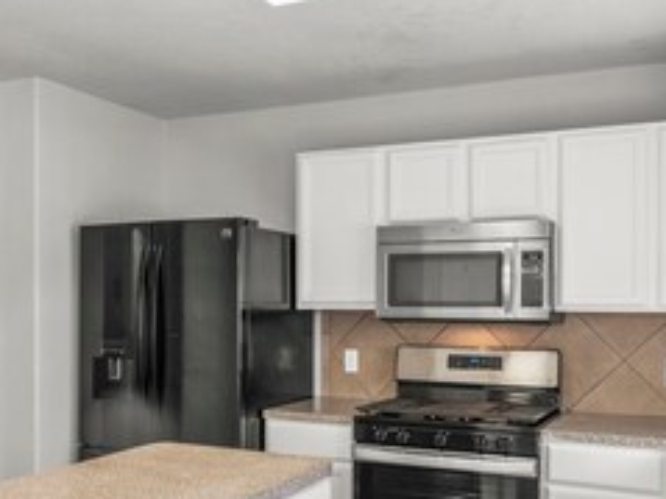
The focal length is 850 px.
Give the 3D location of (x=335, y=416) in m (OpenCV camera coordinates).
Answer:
(0.01, 0.73, 3.63)

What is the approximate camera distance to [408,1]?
9.75ft

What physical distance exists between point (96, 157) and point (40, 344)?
3.29 ft

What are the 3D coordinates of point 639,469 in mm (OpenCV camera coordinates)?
(1112, 811, 3111)

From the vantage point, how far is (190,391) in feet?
12.2

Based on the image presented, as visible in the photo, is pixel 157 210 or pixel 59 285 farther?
pixel 157 210

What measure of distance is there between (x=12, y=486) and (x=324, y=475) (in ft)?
2.86

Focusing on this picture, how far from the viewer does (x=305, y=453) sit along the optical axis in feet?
12.1

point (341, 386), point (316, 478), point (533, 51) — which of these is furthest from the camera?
point (341, 386)

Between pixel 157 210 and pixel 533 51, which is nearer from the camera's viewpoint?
pixel 533 51

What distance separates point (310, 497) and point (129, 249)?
6.16ft

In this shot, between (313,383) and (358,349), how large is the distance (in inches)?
11.8

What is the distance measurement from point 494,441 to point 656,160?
1.27 metres

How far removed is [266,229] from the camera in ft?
13.3

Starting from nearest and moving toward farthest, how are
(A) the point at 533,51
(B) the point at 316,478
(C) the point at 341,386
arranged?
(B) the point at 316,478 < (A) the point at 533,51 < (C) the point at 341,386

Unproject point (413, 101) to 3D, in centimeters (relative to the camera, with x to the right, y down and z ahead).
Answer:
(38, -71, 424)

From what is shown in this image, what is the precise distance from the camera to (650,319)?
368 cm

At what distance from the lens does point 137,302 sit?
151 inches

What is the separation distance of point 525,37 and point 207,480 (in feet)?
7.09

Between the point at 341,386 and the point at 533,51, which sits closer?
the point at 533,51

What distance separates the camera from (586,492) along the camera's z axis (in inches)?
126

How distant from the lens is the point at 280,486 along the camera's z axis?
215cm

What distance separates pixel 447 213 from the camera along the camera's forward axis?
3.75 m
